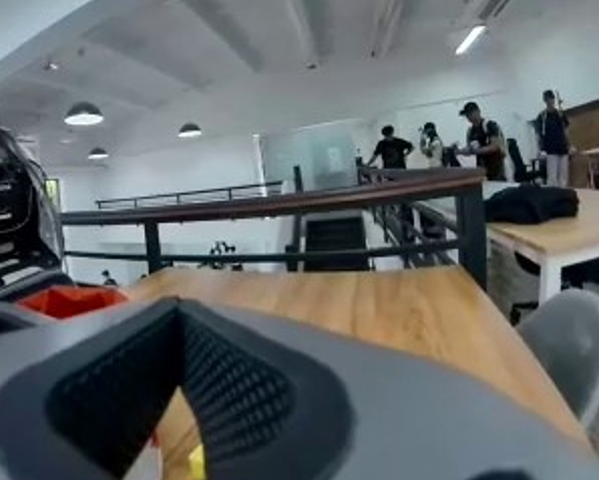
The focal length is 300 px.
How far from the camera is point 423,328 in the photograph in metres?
0.61

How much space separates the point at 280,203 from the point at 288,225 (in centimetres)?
411.5

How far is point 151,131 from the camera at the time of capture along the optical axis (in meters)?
5.54

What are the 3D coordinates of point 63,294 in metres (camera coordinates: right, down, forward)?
(-0.263, 0.080, 0.289)

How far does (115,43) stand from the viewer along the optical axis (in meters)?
2.92

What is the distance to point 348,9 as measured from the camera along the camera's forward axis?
382.9 cm

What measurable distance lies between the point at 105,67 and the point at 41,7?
3.07m

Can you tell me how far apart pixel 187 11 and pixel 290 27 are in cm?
174.9

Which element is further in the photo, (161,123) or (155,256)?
(161,123)

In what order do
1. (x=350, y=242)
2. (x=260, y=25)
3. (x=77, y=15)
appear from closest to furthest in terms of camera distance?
(x=77, y=15) < (x=260, y=25) < (x=350, y=242)

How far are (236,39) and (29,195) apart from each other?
14.718 feet

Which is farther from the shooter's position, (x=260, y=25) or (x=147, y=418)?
(x=260, y=25)

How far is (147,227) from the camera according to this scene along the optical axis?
123.5 cm

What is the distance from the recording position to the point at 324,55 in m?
5.17

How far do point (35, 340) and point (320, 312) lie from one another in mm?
686

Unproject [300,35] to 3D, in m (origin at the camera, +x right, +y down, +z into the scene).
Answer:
(0.219, -3.206, 4.271)

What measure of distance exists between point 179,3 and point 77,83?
86.03 inches

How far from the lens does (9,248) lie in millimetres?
671

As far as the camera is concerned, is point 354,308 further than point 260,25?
No

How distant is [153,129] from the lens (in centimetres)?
552.6

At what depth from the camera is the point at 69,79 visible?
319.7 cm

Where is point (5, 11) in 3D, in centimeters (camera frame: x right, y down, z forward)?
(-191.7, -150.9, 99.8)

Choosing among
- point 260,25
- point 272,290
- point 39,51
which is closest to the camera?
point 272,290
